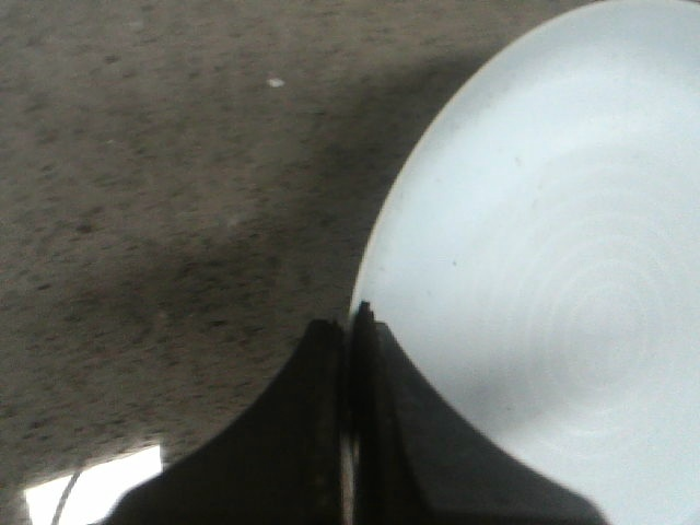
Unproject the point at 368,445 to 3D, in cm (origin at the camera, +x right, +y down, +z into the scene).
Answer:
(0.3, 3.4, 8.8)

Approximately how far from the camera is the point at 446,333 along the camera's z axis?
16.7 centimetres

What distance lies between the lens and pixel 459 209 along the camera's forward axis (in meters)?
0.165

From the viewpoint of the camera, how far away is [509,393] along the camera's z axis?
175 millimetres

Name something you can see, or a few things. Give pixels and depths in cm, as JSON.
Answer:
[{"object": "plate", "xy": [547, 241], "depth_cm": 17.6}]

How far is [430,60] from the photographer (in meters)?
0.237

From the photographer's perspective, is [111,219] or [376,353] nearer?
[376,353]

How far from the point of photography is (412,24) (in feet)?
0.777

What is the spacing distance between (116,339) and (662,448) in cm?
19.8

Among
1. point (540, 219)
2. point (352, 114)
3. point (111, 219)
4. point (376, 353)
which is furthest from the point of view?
point (352, 114)

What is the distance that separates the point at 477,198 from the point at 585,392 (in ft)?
0.253

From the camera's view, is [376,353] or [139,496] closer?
[139,496]

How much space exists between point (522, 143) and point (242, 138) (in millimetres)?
107

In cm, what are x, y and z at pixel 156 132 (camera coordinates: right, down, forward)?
(-7.5, -4.0, 20.7)

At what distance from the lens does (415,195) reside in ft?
0.522

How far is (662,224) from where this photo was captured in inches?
7.34

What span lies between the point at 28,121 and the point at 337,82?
11.8 cm

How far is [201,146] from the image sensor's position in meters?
0.210
